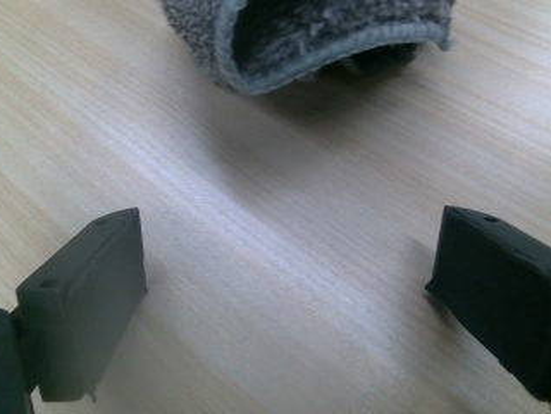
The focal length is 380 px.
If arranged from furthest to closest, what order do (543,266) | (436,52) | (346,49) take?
(436,52), (346,49), (543,266)

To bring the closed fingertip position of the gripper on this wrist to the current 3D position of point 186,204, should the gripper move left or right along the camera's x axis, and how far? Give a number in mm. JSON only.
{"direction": "left", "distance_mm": 30}

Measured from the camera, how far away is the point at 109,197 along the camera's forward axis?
113 mm

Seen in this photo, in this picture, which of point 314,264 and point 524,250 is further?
point 314,264

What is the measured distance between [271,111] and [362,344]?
79 mm

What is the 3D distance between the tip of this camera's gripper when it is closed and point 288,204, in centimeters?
0.7

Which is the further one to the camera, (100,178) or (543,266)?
(100,178)

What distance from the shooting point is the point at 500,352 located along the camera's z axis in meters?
0.072

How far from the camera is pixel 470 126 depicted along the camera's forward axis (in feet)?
0.422

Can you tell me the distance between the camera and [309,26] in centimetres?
9.7

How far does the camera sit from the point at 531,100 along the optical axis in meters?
0.134

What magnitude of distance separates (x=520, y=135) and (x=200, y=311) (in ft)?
0.384

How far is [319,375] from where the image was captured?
94 millimetres

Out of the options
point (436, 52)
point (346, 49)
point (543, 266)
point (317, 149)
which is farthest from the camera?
point (436, 52)

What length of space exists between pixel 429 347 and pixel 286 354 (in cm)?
3.7

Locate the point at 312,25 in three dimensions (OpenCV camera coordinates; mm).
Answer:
(9, -47, 96)

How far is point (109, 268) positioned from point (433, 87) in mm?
122

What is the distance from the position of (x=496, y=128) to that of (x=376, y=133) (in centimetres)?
4.1

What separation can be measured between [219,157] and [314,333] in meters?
0.061

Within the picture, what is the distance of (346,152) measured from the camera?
12.3cm

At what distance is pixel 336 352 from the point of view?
9.6 centimetres

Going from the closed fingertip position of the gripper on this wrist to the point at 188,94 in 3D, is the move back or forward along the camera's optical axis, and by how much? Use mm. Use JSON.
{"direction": "forward", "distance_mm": 20}

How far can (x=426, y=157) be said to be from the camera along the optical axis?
123mm

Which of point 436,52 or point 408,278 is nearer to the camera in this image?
point 408,278

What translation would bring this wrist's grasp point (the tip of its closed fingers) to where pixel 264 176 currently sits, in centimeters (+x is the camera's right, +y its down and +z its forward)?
(-0.7, -1.6, 0.5)

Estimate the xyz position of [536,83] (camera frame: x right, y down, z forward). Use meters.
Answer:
(0.093, -0.044, 0.138)

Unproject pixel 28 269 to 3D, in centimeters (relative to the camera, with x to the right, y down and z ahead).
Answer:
(-7.0, 1.8, 10.2)
